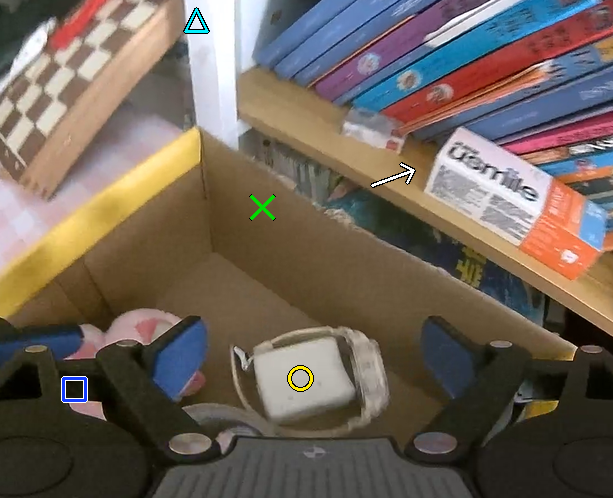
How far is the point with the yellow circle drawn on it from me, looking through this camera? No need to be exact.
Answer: 231mm
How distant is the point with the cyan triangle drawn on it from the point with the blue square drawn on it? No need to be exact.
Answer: 310mm
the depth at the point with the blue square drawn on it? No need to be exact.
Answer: 76mm
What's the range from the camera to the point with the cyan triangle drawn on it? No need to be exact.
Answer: 295mm
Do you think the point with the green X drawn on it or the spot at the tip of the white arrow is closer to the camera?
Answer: the point with the green X drawn on it
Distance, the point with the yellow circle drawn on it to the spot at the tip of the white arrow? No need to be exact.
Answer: 192mm
